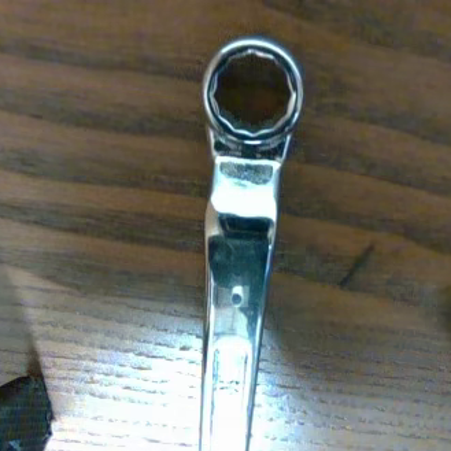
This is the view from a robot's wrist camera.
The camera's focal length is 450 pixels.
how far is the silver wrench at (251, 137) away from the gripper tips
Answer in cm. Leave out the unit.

5.6

